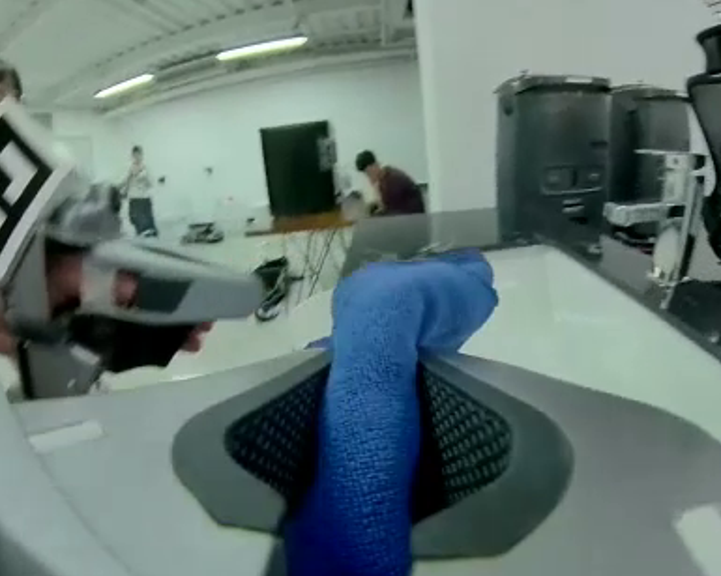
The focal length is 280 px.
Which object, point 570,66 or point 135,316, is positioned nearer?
point 135,316

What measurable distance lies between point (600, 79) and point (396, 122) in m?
3.28

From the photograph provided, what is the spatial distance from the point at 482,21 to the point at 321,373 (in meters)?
1.29

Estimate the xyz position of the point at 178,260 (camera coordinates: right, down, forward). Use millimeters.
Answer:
(-104, -11, 149)

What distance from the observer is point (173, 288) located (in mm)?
138

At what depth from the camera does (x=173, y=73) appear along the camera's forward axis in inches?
121.15

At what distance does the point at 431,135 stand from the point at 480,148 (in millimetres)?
202

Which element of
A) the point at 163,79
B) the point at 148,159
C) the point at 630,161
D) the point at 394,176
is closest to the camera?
the point at 630,161

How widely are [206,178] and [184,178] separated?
440 millimetres

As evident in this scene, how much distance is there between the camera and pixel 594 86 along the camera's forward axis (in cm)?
81.5

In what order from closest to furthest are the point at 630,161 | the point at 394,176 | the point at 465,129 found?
the point at 465,129
the point at 630,161
the point at 394,176

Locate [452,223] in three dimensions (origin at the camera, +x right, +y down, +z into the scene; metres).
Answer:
(0.216, -0.146, 0.629)

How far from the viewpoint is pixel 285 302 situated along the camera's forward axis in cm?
225.0

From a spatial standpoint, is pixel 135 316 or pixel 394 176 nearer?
pixel 135 316

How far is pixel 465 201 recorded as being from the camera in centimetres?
102.6

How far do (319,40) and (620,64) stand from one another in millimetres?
3643

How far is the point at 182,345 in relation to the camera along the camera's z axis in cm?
18.7

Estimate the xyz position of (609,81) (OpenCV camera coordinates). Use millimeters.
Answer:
(1154, -872, 775)

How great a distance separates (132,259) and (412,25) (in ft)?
13.12

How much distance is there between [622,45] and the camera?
0.94 m

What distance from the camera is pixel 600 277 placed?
0.34 metres

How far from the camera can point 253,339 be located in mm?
1880

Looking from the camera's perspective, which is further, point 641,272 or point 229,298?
point 641,272
